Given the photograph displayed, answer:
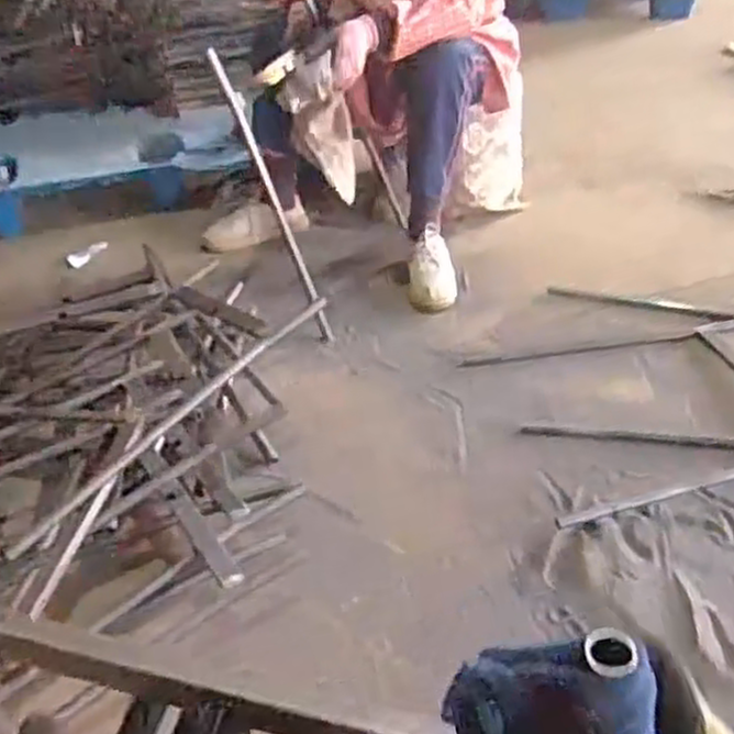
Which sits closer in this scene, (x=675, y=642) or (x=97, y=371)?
(x=675, y=642)

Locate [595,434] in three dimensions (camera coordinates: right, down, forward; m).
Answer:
(0.408, 0.121, 1.488)

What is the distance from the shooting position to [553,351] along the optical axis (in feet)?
5.351

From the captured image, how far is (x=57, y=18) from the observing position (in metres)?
2.606

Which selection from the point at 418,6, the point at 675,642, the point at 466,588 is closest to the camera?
the point at 675,642

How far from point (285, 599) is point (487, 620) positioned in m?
0.294

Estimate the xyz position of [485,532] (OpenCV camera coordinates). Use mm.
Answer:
(180, 251, 1268)

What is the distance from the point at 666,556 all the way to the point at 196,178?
1614 mm

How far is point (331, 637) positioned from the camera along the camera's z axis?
121.2 centimetres

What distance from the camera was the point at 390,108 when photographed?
6.936 feet

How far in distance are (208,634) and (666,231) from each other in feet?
5.662

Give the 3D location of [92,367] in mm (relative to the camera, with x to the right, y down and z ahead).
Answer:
(-507, 2, 1589)

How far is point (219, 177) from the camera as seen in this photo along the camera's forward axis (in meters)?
2.322

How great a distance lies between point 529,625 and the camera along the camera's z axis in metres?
1.166

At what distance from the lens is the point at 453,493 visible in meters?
1.329

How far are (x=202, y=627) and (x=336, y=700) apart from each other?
0.214 m

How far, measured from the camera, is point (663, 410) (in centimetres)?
151.0

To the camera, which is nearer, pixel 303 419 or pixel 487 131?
pixel 303 419

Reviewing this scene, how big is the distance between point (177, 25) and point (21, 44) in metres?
0.459

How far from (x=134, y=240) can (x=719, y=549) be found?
62.32 inches

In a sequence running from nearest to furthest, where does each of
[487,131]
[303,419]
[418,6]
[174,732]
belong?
[174,732]
[303,419]
[418,6]
[487,131]

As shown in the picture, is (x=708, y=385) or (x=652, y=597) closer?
(x=652, y=597)

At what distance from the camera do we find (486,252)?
2236 millimetres
